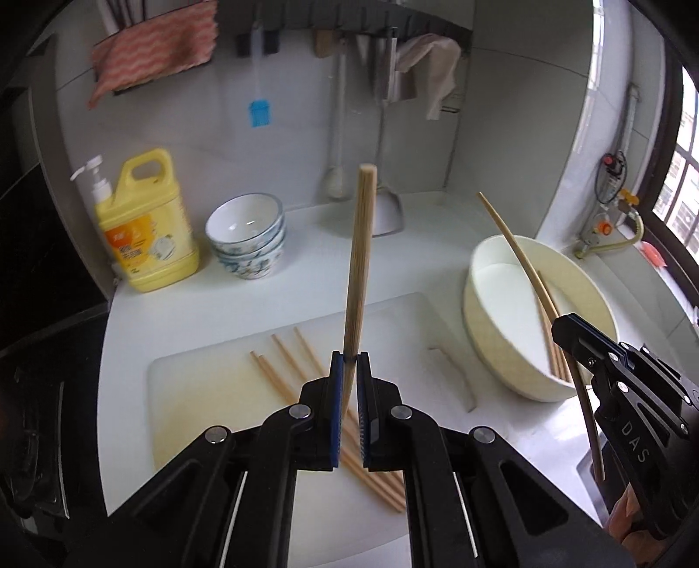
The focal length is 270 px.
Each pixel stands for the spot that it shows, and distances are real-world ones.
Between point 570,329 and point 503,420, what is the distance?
20.1 centimetres

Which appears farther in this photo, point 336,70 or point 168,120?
point 336,70

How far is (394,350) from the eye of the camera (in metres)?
0.320

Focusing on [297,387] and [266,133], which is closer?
[297,387]

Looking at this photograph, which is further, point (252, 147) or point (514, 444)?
point (252, 147)

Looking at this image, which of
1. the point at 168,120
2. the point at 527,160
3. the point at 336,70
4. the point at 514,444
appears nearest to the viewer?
the point at 514,444

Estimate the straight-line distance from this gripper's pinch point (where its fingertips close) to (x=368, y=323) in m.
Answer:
0.217

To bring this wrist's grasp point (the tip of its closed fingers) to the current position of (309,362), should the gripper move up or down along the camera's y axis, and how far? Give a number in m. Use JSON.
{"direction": "down", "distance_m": 0.046}

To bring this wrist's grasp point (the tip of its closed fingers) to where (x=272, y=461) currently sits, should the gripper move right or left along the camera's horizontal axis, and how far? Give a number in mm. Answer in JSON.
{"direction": "left", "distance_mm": 18}

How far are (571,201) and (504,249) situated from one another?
213 millimetres

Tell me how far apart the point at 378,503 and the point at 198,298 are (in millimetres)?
373

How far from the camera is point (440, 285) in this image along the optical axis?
1.374ft

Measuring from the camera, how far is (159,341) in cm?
31.4

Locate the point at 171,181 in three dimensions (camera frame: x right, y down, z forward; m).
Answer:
(-0.250, -0.156, 0.292)

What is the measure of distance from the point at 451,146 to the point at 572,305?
429 mm

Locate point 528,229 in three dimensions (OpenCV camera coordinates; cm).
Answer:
(34.1, -12.0, 41.7)

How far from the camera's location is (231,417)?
0.810 feet

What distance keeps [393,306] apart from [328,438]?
1.015 feet

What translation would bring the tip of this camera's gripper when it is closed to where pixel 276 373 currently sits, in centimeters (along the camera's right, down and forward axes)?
(-8.2, 5.7, 15.6)

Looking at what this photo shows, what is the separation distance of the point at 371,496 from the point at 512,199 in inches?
21.02

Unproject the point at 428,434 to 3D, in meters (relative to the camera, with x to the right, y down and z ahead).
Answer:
(0.022, 0.039, 0.064)

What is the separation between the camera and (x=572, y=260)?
1.695 feet

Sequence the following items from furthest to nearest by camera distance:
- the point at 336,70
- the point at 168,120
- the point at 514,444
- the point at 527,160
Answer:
the point at 527,160 → the point at 336,70 → the point at 168,120 → the point at 514,444

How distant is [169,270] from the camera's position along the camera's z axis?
364 mm

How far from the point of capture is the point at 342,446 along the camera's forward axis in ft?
0.770

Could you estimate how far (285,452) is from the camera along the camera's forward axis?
0.184 ft

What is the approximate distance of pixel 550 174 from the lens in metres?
0.333
